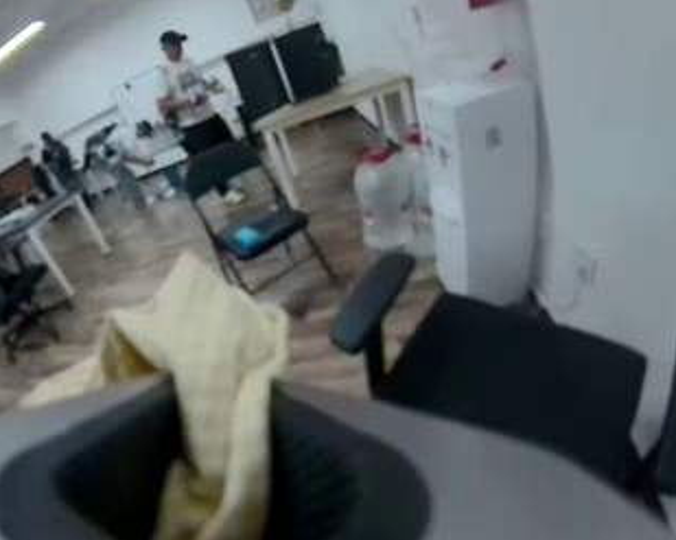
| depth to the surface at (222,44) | 391.5 centimetres |
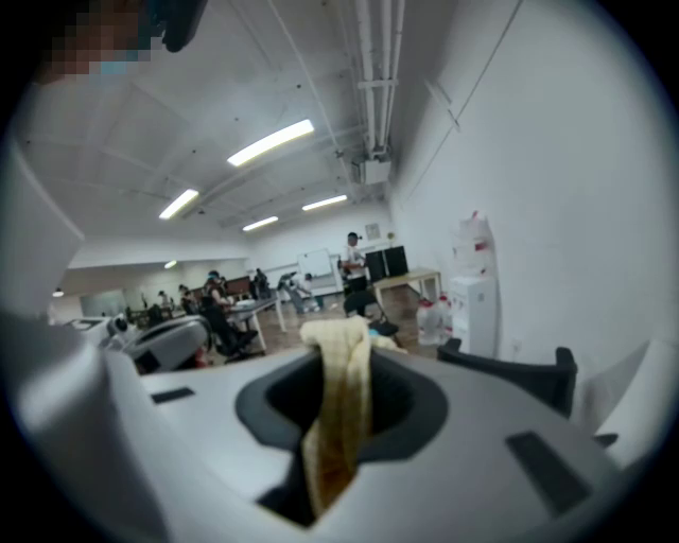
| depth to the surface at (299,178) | 363.8 centimetres |
